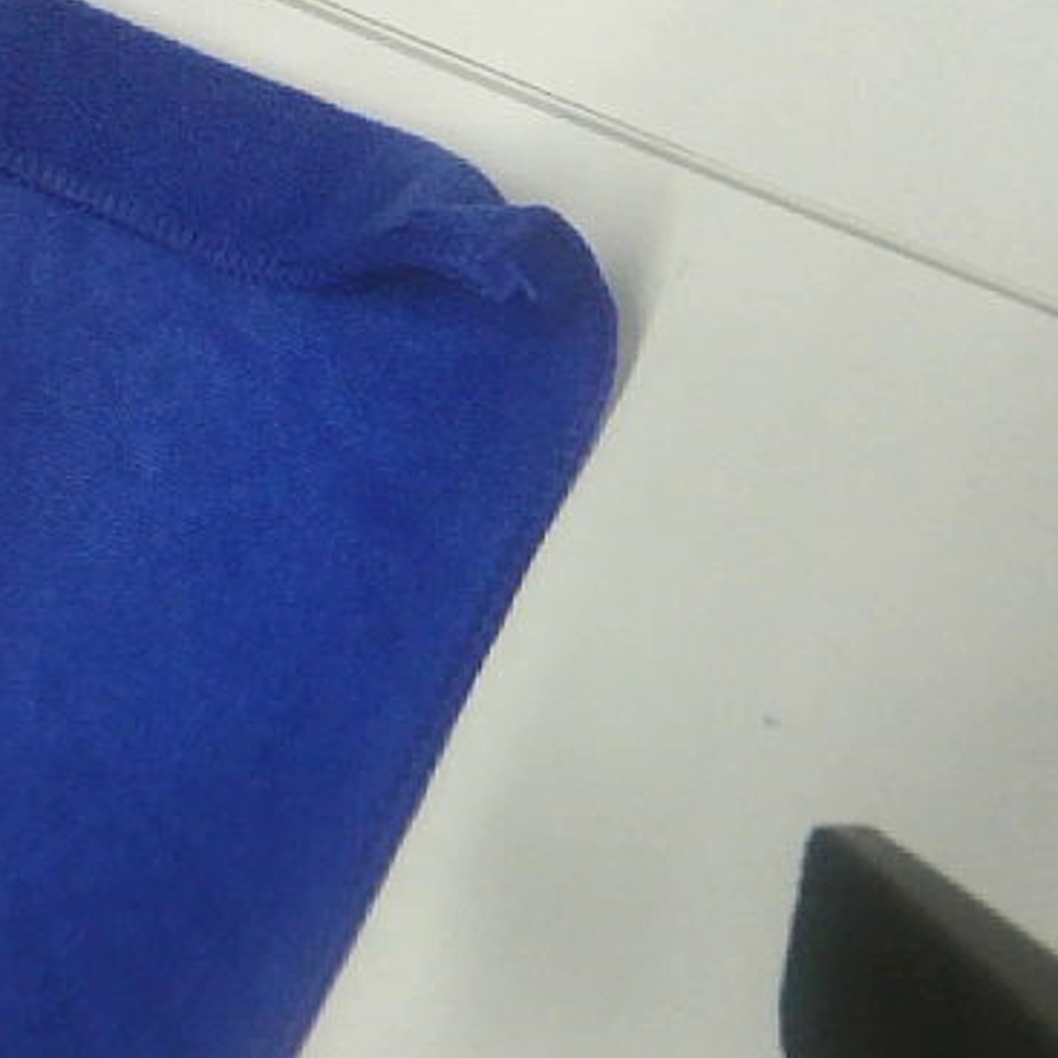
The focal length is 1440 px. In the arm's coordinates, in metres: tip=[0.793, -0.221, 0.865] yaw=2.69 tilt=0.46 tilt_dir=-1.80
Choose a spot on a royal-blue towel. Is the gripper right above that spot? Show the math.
Royal-blue towel: pixel (15, 433)
Spot straight below the gripper: (431, 794)
Gap right in the picture ~ -0.081 m
Gap up in the picture ~ 0.068 m
Picture right, in the arm's axes = (cos(yaw), sin(yaw)) = (cos(2.69), sin(2.69)) = (-0.900, 0.436)
Picture up, in the arm's axes = (-sin(yaw), cos(yaw)) = (-0.436, -0.900)
Move = gap right * picture right + gap up * picture up = -0.081 * (-0.900, 0.436) + 0.068 * (-0.436, -0.900) = (0.043, -0.097) m
New position = tip + move = (0.793, -0.221) + (0.043, -0.097) = (0.836, -0.318) m
Length of the move = sqrt(0.043**2 + (-0.097)**2) = 0.106 m
Lined up (within 0.02 m)? 0.106 >= 0.02, so no
